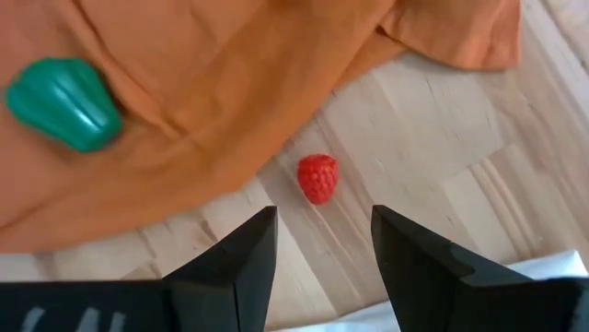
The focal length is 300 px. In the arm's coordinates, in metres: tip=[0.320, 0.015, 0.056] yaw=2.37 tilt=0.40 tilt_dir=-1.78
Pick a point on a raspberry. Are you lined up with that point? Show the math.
Raspberry: at (317, 177)
Where the gripper would land: (344, 195)
Error right in the image: about -0.013 m
Error up in the image: about 0.011 m
Image right, in the arm's axes = (cos(yaw), sin(yaw)) = (cos(2.37), sin(2.37)) = (-0.717, 0.697)
Image up, in the arm's axes = (-sin(yaw), cos(yaw)) = (-0.697, -0.717)
Move = error right * image right + error up * image up = -0.013 * (-0.717, 0.697) + 0.011 * (-0.697, -0.717) = (0.002, -0.017) m
New position = tip + move = (0.320, 0.015) + (0.002, -0.017) = (0.322, -0.002) m
Length of the move = sqrt(0.002^2 + (-0.017)^2) = 0.017 m
Lined up (within 0.02 m)? 0.017 < 0.02, so yes
